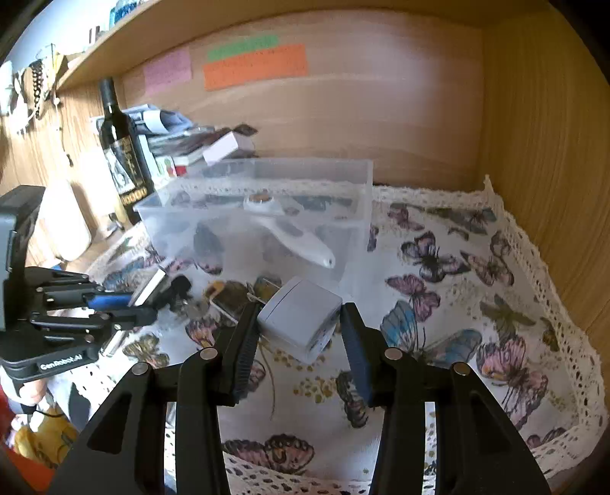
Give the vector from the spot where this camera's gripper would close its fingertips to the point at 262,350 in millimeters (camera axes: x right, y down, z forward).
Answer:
(-29, 37, 34)

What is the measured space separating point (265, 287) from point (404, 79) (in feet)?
1.24

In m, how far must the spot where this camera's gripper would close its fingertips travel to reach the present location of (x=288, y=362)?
0.05

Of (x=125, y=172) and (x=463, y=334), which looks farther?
(x=125, y=172)

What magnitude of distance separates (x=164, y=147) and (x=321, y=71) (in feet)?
0.97

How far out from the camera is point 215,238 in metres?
0.21

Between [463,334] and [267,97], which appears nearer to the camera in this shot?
[463,334]

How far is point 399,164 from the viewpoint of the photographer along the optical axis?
37.4 cm

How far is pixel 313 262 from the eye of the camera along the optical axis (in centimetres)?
20.2

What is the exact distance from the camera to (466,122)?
11.10 inches

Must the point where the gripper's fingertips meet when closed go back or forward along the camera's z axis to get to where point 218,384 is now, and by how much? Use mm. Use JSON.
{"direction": "back", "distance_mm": 66}

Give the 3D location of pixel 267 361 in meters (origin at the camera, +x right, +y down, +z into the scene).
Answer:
(-0.023, 0.078, 0.155)

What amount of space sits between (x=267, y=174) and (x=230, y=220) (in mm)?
189

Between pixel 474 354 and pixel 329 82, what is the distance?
0.41 m

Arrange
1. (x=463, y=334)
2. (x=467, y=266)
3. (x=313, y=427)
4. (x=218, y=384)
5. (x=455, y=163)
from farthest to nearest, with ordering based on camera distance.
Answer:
(x=455, y=163) → (x=467, y=266) → (x=463, y=334) → (x=313, y=427) → (x=218, y=384)

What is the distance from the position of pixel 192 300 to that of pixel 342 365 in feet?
0.49

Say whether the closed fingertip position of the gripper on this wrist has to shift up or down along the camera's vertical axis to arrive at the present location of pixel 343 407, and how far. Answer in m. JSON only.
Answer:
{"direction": "down", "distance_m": 0.062}

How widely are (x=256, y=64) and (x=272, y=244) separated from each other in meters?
0.35

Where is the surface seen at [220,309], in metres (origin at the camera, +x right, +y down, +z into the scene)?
(-0.069, 0.050, 0.193)

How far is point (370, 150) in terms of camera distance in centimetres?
37.5

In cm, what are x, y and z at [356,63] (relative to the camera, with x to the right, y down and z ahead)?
(9.2, -30.8, 28.1)

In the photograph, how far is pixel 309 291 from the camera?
11.3 cm

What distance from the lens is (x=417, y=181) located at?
1.251 feet

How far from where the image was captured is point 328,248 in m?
0.18

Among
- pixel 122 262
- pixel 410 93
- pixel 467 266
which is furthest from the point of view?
pixel 410 93

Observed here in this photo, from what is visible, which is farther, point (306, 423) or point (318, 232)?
point (318, 232)

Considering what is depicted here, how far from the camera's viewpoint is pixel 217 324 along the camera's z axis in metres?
0.18
